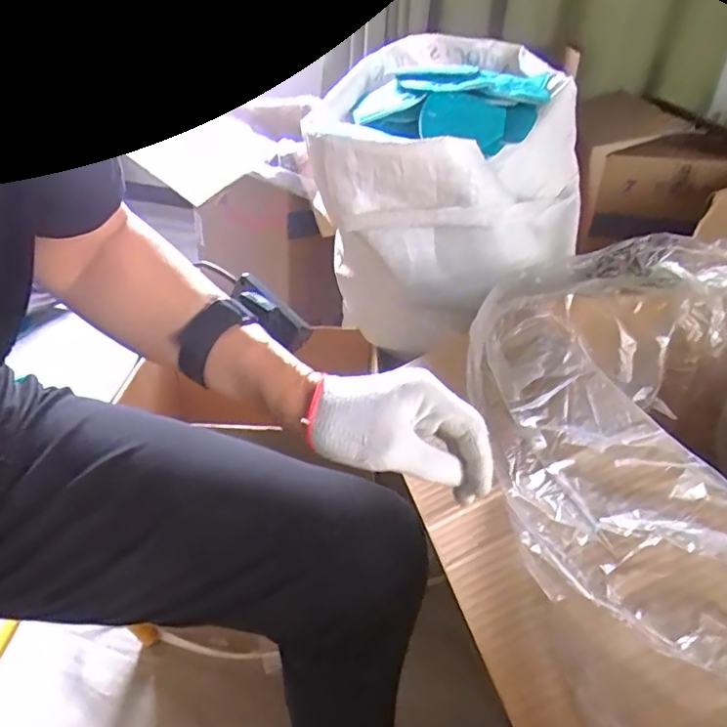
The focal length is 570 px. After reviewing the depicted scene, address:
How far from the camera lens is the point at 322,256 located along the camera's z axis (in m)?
1.217

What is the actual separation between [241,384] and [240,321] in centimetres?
4.4

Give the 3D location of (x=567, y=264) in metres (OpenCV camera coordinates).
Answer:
(0.259, -0.126, 0.725)

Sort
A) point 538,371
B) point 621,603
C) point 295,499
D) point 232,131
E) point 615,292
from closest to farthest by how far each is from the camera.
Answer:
point 621,603 < point 295,499 < point 538,371 < point 615,292 < point 232,131

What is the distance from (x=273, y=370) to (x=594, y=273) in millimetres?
495

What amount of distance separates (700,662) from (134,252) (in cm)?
42.8

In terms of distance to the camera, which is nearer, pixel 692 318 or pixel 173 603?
pixel 173 603

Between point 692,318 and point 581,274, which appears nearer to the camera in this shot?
point 692,318

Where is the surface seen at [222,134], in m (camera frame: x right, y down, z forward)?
(-0.284, -0.460, 1.146)

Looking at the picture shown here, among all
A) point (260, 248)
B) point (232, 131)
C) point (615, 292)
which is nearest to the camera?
point (615, 292)

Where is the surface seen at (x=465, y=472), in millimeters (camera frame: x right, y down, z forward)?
(68, 73, 383)

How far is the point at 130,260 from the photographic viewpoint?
40.3 cm

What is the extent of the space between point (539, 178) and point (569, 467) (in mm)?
446

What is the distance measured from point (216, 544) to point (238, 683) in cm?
48.1

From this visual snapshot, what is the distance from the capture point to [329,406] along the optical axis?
1.211 ft

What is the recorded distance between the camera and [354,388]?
37.7 cm

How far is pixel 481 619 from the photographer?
37.2 centimetres

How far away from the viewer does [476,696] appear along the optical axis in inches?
29.85

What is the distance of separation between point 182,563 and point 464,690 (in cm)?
51.1

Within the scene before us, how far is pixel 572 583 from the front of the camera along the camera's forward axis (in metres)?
0.357

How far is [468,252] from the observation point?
704mm

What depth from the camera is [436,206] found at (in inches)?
25.93

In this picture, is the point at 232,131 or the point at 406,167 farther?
the point at 232,131
